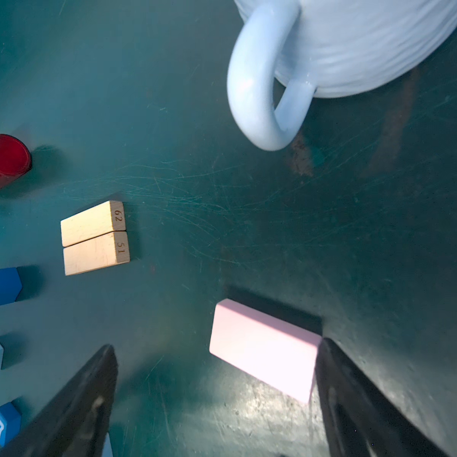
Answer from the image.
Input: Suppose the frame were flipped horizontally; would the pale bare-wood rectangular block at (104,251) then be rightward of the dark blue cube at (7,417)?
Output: no
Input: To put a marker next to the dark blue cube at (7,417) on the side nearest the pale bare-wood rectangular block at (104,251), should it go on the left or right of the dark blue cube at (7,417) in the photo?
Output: right
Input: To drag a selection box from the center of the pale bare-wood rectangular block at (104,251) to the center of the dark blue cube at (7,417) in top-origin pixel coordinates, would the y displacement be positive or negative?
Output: positive
